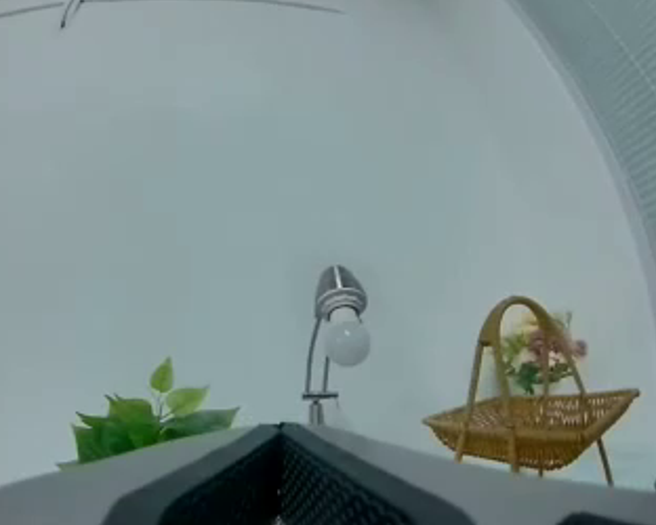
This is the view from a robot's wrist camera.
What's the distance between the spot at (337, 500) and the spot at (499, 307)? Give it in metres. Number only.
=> 0.309
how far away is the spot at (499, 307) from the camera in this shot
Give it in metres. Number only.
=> 0.323
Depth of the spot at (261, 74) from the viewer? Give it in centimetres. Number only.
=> 74.1
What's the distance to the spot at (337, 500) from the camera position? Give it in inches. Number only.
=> 2.8
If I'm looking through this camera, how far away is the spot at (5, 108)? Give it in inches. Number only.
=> 19.5
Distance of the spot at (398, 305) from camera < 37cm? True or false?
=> False.
